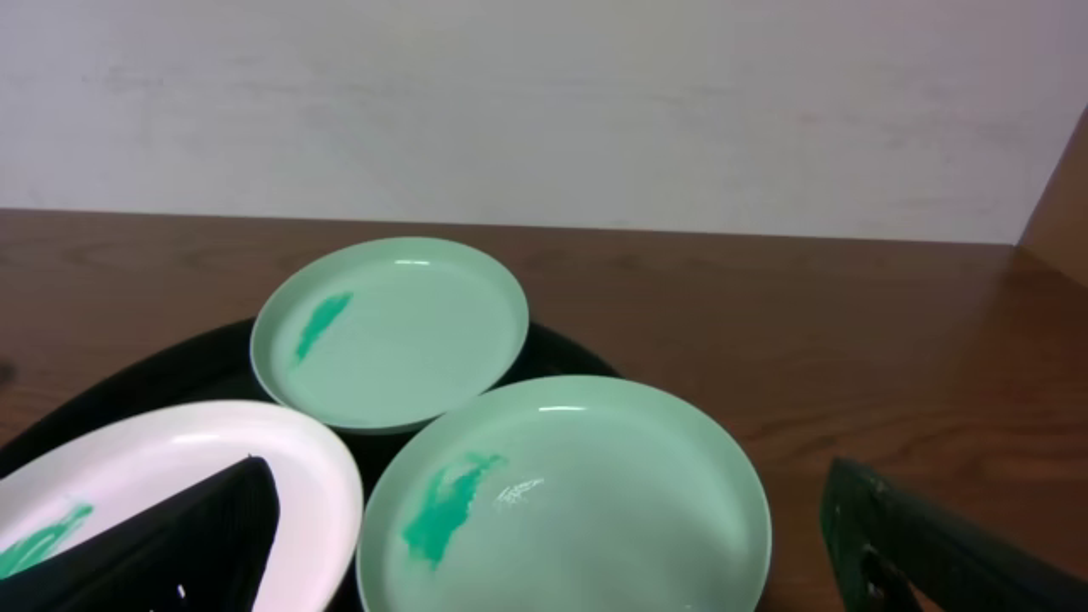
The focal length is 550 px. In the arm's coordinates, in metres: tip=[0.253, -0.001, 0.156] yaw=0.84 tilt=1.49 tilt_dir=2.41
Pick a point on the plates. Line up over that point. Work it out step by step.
Plates: pixel (393, 332)
Going straight down, the gripper lands: below the picture
Offset right in the picture ≈ -0.104 m
Offset up in the picture ≈ 0.263 m
Picture right, in the arm's axes = (cos(yaw), sin(yaw)) = (cos(0.84), sin(0.84)) = (0.667, 0.745)
Picture up, in the arm's axes = (-sin(yaw), cos(yaw)) = (-0.745, 0.667)
Move = offset right × picture right + offset up × picture up = -0.104 × (0.667, 0.745) + 0.263 × (-0.745, 0.667) = (-0.265, 0.098) m
Goal = tip + move = (0.253, -0.001) + (-0.265, 0.098) = (-0.012, 0.097) m
Length of the move = √((-0.265)² + 0.098²) = 0.283 m
Lined up already (within 0.02 m)? 0.283 ≥ 0.02, so no
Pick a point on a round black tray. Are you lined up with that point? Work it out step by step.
Round black tray: pixel (155, 390)
Going straight down, the gripper lands: below the picture
Offset right in the picture ≈ -0.245 m
Offset up in the picture ≈ 0.209 m
Picture right, in the arm's axes = (cos(yaw), sin(yaw)) = (cos(0.84), sin(0.84)) = (0.667, 0.745)
Picture up, in the arm's axes = (-sin(yaw), cos(yaw)) = (-0.745, 0.667)
Move = offset right × picture right + offset up × picture up = -0.245 × (0.667, 0.745) + 0.209 × (-0.745, 0.667) = (-0.319, -0.043) m
Goal = tip + move = (0.253, -0.001) + (-0.319, -0.043) = (-0.066, -0.044) m
Length of the move = √((-0.319)² + (-0.043)²) = 0.322 m
Lined up (within 0.02 m)? 0.322 ≥ 0.02, so no
